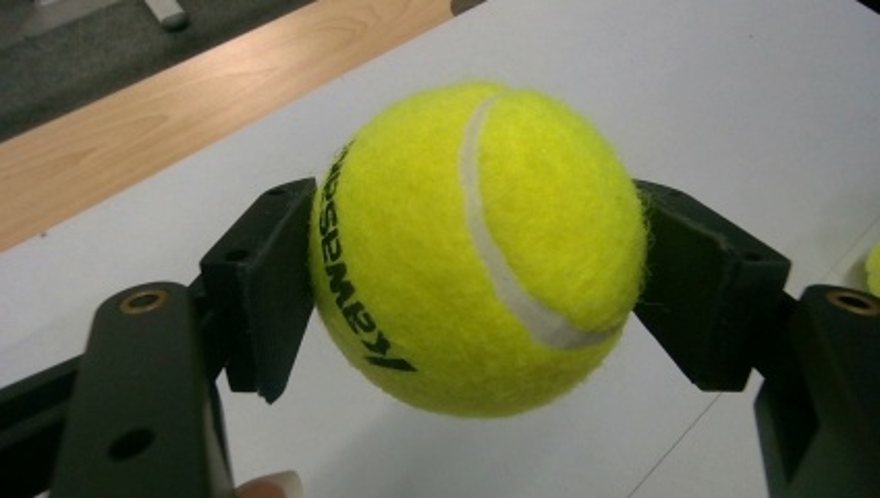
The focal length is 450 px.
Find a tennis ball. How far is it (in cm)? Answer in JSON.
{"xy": [478, 241], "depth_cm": 5.7}
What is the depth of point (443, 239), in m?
0.057
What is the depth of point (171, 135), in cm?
31.1
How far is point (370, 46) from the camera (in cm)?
35.7
